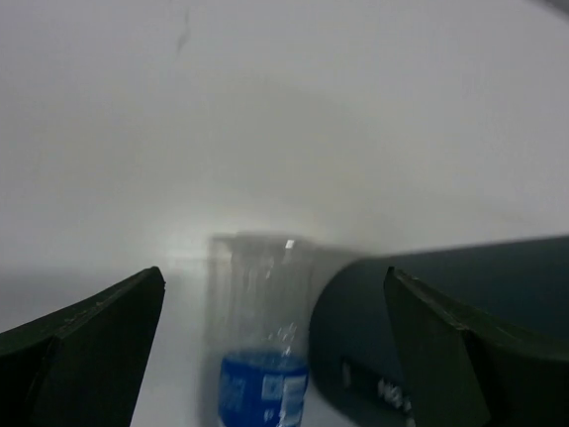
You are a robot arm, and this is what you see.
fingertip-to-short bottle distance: 15 cm
